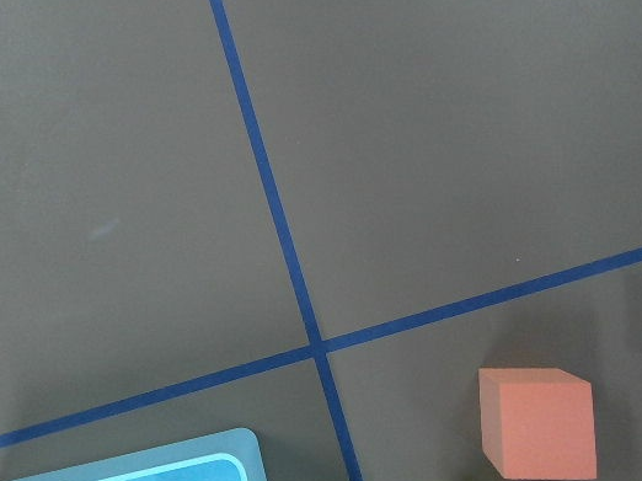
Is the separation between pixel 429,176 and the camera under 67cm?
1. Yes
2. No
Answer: 1
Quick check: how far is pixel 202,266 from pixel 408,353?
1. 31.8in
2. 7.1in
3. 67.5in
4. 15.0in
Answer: 2
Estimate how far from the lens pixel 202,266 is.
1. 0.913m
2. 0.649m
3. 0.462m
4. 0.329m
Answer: 3
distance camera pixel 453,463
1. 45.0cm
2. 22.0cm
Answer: 1
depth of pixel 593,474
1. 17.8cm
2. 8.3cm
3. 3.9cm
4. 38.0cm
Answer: 4
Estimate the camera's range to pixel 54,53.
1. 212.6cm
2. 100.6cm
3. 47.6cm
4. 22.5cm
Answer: 3
